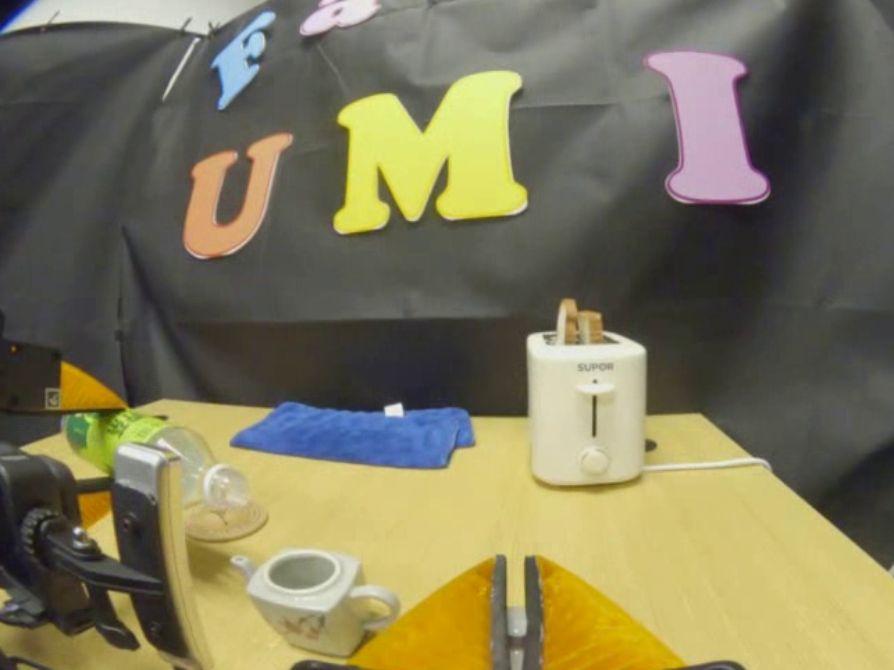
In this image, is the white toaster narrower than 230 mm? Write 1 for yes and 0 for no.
1
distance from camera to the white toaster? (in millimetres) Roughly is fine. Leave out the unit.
457
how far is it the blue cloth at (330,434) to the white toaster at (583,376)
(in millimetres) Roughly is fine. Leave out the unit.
389
